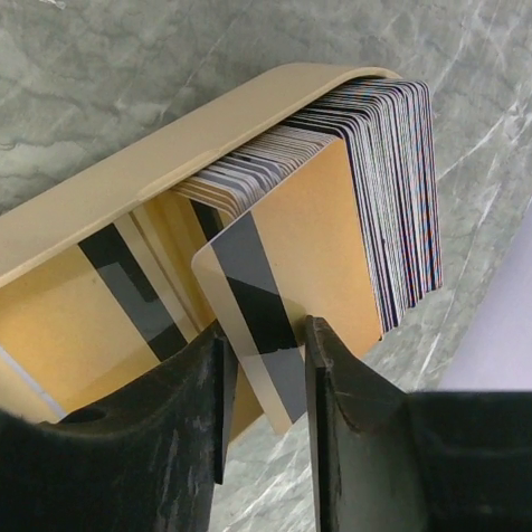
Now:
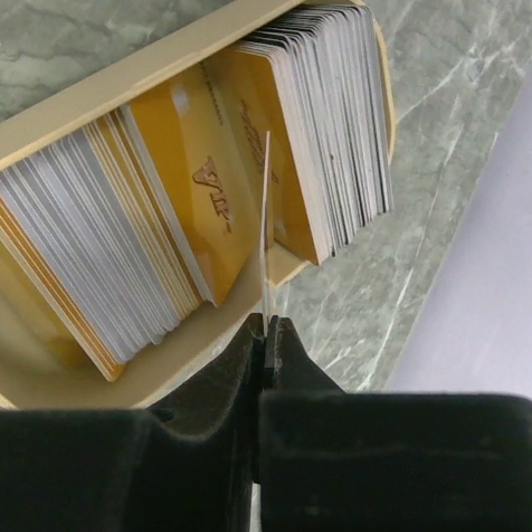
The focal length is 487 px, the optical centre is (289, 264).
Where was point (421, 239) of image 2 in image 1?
[451, 303]
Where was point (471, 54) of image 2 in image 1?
[511, 111]
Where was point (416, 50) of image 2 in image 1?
[454, 112]
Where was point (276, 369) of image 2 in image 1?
on the gripper
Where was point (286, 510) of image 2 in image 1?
on the gripper
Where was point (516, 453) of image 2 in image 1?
on the gripper
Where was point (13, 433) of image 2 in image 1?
on the gripper
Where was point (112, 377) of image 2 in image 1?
hidden
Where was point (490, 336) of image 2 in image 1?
hidden
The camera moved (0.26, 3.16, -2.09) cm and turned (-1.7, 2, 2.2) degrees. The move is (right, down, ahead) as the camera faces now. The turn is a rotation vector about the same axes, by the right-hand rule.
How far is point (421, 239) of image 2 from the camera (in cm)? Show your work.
Match in image 1: (451, 303)
Lens distortion: small
With the camera's turn undone = (451, 303) rotated by (1.7, -2, -2.2) degrees = (433, 282)
Parallax in y = 282 − 239 = 43 px
Pixels from centre = 282 − 264 = 18 px
Depth = (focal length × move down − pixels from centre × move ahead) ÷ parallax = (487 × 3.16 − 18 × (-2.09)) ÷ 43 = (1538.92 − (-37.62)) ÷ 43 = 1576.54 ÷ 43 = 36.7 cm
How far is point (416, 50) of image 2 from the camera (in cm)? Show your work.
Match in image 1: (454, 112)
Lens distortion: small
With the camera's turn undone = (454, 112) rotated by (1.7, -2, -2.2) degrees = (431, 92)
Parallax in y = 92 − 50 = 42 px
Pixels from centre = 92 − 264 = -172 px
Depth = (focal length × move down − pixels from centre × move ahead) ÷ parallax = (487 × 3.16 − (-172) × (-2.09)) ÷ 42 = (1538.92 − 359.48) ÷ 42 = 1179.44 ÷ 42 = 28.1 cm
